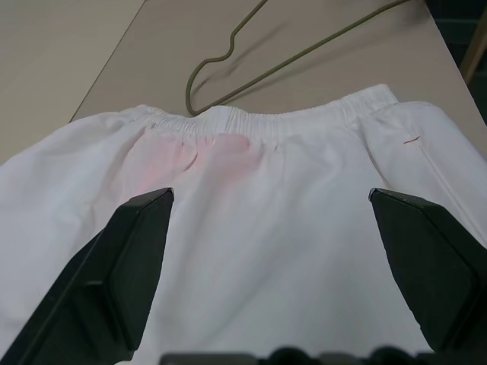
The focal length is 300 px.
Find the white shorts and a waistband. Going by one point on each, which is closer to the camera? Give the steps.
White shorts: at (275, 264), depth ≈ 17.1 cm
Waistband: at (338, 113), depth ≈ 23.2 cm
Depths: 17.1 < 23.2
Answer: white shorts
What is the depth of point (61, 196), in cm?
23.0
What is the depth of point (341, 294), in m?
0.15
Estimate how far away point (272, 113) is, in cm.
25.7
